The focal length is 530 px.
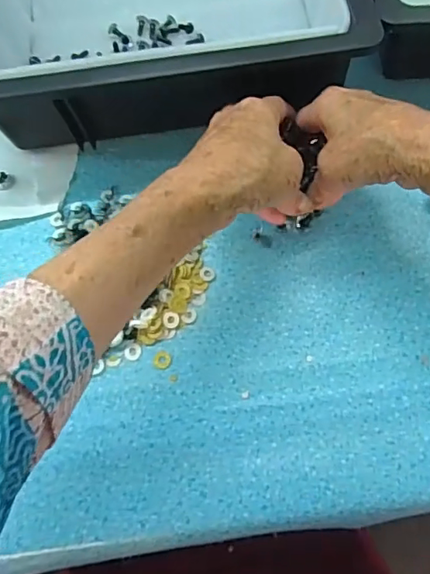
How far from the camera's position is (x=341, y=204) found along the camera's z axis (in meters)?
0.40

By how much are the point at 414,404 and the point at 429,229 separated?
5.05 inches

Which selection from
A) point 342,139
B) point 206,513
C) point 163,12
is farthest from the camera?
point 163,12

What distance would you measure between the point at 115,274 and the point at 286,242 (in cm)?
17.8

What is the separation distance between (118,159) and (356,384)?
10.17 inches

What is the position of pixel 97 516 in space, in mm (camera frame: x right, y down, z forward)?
(-69, 135, 344)

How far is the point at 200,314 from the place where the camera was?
0.38 m

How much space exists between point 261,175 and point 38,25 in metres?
0.32

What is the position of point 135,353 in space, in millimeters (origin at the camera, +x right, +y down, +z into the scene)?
(-53, 44, 376)

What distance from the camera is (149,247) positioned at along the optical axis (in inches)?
10.04

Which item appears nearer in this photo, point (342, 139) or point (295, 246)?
point (342, 139)

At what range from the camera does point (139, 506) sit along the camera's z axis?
34.2cm

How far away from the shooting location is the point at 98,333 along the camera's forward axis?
248 millimetres

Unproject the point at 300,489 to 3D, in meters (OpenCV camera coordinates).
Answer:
(0.053, 0.122, 0.336)

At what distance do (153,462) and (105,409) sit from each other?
4.6 cm

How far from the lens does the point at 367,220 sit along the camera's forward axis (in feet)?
1.28

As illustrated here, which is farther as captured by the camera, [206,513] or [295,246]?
[295,246]

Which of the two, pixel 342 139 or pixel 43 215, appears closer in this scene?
pixel 342 139

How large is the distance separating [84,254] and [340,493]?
21.4 cm

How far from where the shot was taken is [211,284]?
1.272ft

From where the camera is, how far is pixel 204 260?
39.2 cm

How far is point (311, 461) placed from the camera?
341 mm

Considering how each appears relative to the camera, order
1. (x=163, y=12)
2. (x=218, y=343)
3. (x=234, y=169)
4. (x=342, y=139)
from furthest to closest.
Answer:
(x=163, y=12) → (x=218, y=343) → (x=342, y=139) → (x=234, y=169)
